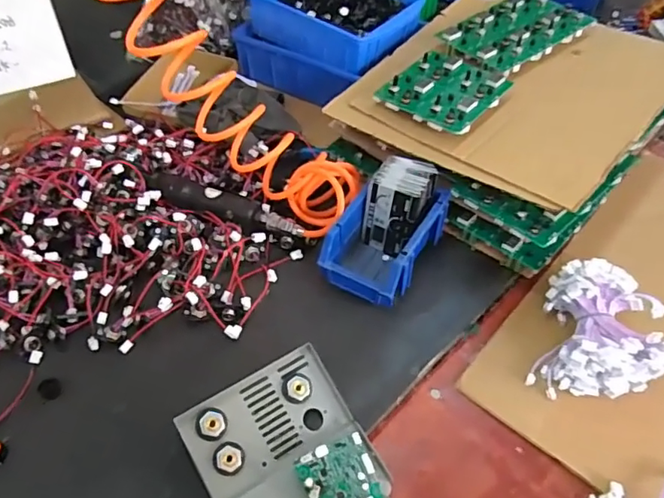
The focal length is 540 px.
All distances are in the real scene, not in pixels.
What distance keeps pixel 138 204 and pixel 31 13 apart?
303mm

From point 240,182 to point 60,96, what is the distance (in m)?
0.35

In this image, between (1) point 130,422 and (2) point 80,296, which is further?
(2) point 80,296

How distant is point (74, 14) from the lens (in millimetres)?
910

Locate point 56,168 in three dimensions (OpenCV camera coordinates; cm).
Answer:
(-37.5, -11.0, 70.5)

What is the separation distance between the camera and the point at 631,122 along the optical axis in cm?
69.5

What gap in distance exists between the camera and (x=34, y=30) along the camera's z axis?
0.72 meters

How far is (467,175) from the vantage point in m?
0.66

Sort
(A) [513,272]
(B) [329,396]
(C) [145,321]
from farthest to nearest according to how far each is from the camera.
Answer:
(A) [513,272], (C) [145,321], (B) [329,396]

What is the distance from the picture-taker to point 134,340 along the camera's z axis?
2.033 ft

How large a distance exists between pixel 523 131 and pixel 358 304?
0.30m

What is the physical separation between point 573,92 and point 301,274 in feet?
1.43

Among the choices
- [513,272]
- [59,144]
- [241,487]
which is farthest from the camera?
[59,144]

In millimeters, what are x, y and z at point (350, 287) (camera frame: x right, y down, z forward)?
(22, 47, 651)

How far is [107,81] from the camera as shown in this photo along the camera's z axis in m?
1.03

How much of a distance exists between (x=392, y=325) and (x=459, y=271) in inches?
4.77

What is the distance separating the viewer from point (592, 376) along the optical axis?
583mm

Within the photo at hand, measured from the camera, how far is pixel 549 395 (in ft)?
1.97

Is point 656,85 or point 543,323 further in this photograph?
point 656,85

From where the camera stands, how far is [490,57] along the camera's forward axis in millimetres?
762

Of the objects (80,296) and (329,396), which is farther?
(80,296)

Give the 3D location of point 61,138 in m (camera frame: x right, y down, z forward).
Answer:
(-0.421, -0.172, 0.808)

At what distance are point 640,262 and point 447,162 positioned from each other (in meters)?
0.32
